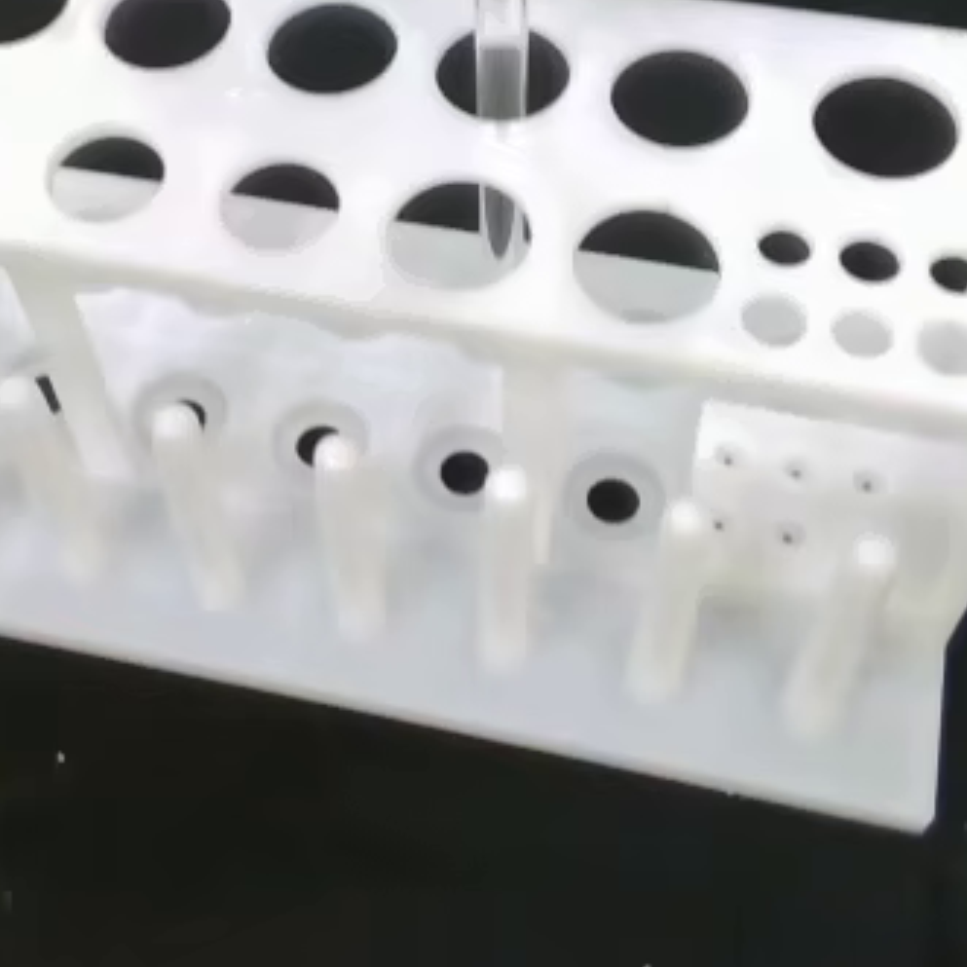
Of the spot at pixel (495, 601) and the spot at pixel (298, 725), the spot at pixel (298, 725) is lower.
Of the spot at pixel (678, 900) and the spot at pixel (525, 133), the spot at pixel (678, 900) is lower.
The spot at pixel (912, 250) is 9.1 cm above the table.
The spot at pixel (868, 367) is 9.1 cm above the table.
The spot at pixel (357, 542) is 4.0 cm above the table.
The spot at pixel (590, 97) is 9.1 cm above the table.
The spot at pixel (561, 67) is 8.6 cm above the table.
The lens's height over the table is 31.3 cm.
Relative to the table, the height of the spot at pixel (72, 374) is 5.1 cm.
